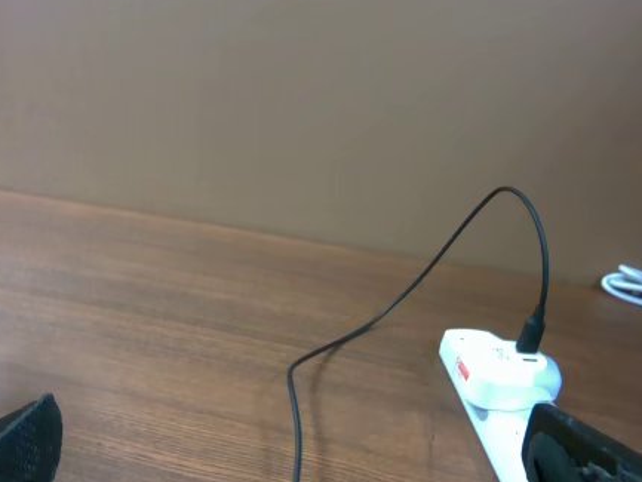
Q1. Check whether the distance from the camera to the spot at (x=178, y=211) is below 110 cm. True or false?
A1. true

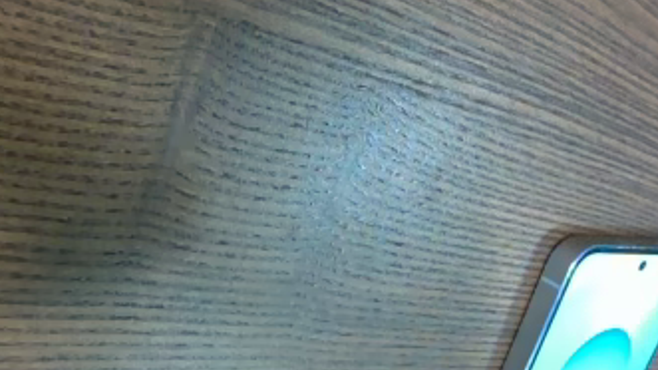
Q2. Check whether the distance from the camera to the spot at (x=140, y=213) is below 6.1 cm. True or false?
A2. false

